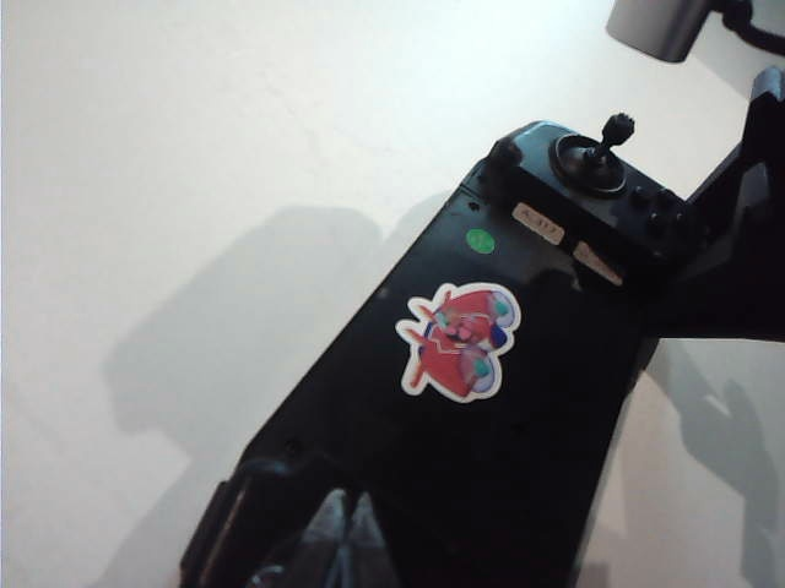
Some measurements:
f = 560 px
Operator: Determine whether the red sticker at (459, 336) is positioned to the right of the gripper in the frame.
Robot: yes
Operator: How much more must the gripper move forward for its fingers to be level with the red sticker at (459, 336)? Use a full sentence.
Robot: The axial distance from the jaws to the red sticker at (459, 336) is 7.1 centimetres.
